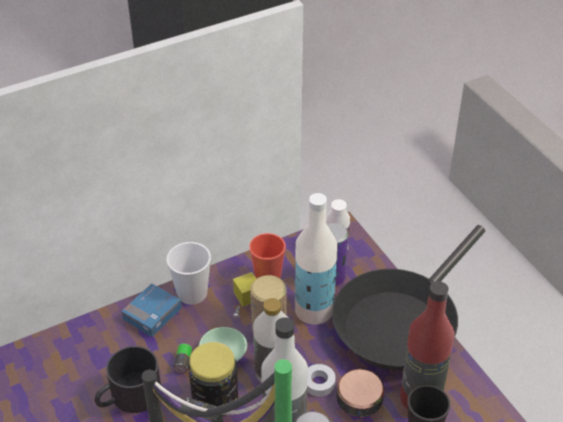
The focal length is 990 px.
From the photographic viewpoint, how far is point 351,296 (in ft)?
6.371

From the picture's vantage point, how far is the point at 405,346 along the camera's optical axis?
1.875 metres

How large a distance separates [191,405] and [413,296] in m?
0.592

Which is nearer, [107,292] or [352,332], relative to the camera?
[352,332]

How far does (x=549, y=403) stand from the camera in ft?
9.322

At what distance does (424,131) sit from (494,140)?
1.864 ft

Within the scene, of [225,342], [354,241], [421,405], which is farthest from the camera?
[354,241]

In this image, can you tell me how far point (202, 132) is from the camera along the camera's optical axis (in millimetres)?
2116

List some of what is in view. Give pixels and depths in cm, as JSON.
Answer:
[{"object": "can", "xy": [360, 393], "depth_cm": 176.1}]

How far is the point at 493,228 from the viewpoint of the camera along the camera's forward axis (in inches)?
131.83

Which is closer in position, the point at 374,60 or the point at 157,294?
the point at 157,294

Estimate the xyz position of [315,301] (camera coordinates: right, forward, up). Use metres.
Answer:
(0.064, 1.873, -0.173)

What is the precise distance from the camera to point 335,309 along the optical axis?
1.894 m

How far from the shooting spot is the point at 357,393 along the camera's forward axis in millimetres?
1761

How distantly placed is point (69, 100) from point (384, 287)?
0.718 meters

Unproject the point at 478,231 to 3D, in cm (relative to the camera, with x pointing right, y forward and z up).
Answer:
(39.8, 199.9, -4.2)

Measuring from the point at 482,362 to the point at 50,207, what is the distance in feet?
4.858

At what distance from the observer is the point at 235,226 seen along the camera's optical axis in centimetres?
236.1
